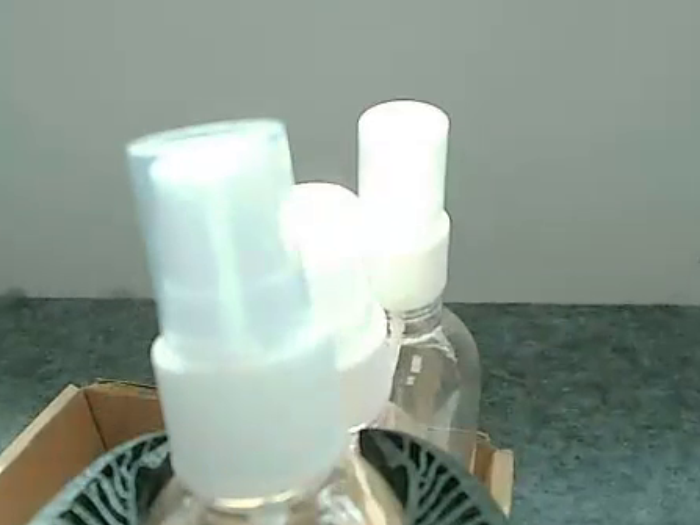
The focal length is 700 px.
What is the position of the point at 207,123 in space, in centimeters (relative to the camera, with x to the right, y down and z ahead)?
(-6.5, -6.4, 32.4)

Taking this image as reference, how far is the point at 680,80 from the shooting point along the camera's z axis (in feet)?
0.962

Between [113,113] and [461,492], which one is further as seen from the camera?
[113,113]

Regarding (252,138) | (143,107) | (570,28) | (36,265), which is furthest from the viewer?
(36,265)

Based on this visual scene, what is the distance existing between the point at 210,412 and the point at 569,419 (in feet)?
0.740

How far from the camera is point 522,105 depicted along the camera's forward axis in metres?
0.306

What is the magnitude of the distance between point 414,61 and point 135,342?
185mm

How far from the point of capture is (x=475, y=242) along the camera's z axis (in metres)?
0.340

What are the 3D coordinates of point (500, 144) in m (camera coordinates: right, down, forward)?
(0.065, -0.051, 0.315)

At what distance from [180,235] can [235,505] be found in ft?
0.112

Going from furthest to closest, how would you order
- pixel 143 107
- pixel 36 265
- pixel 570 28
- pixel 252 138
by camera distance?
1. pixel 36 265
2. pixel 143 107
3. pixel 570 28
4. pixel 252 138

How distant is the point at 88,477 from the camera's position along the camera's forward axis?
0.320 ft

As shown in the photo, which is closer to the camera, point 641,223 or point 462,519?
point 462,519

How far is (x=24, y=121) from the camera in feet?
1.097

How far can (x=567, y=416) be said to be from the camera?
28.0 centimetres

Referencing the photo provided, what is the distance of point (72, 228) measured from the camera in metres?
0.362

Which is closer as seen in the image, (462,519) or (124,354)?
(462,519)

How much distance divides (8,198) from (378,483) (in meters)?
0.322

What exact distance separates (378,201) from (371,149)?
0.42 inches

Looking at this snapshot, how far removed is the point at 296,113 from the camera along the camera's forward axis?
318mm

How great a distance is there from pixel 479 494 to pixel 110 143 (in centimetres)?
28.8

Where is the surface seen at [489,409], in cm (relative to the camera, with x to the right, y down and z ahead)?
(5.6, 6.0, 28.6)

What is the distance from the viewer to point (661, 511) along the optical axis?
237 mm
